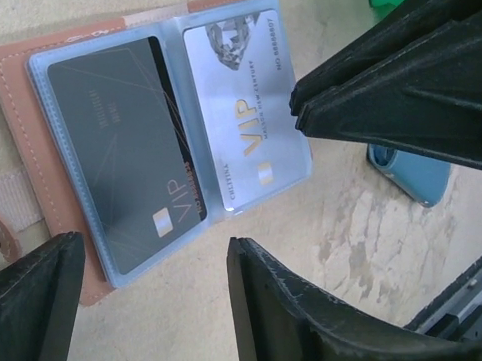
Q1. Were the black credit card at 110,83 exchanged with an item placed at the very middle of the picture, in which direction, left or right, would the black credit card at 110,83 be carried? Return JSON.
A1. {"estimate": "right"}

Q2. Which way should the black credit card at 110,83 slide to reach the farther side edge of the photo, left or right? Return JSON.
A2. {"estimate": "right"}

